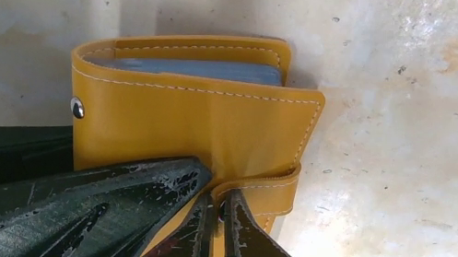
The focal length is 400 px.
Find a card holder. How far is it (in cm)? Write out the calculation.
Position in the image: (158, 114)
Edges: (72, 72), (305, 146)
Size in pixels = √((305 − 72)² + (146 − 72)²) = 244 px
Real size ≈ 8.0 cm
Distance from the camera = focal length × real size ÷ size in pixels = 400 × 8.0 ÷ 244 = 13.1 cm
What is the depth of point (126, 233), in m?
0.132
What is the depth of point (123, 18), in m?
0.137
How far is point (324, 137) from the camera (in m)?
0.151
